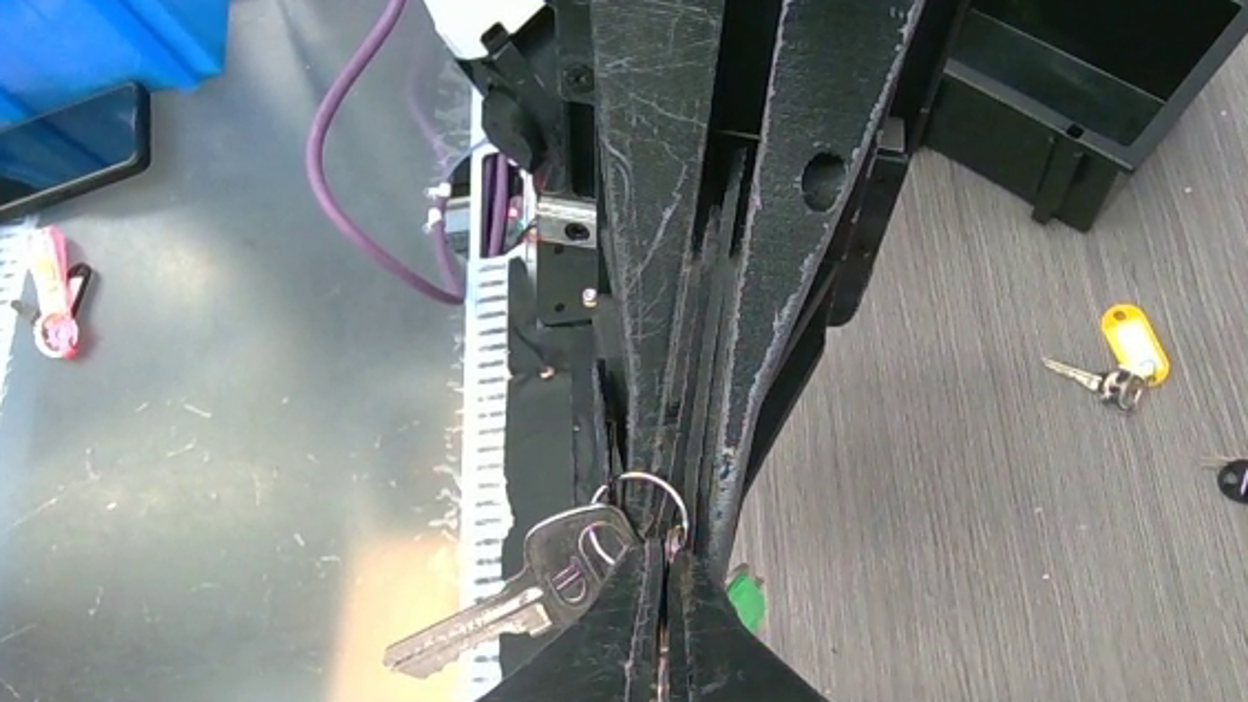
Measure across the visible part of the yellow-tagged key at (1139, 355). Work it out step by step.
Physical size ≈ 4.9 cm
Opposite edges: (1115, 305), (1155, 386)
Size in pixels = √((1155 − 1115)² + (386 − 305)²) = 90 px
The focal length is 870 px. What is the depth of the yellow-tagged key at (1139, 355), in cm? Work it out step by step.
Distance from the camera = focal length × physical size ÷ size in pixels = 870 × 4.9 ÷ 90 = 47.4 cm
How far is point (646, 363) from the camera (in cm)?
14.8
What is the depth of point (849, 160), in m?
0.139
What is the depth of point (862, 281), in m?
0.195
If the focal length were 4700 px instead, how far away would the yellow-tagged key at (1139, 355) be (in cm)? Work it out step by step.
Distance from the camera = focal length × physical size ÷ size in pixels = 4700 × 4.9 ÷ 90 = 255.9 cm
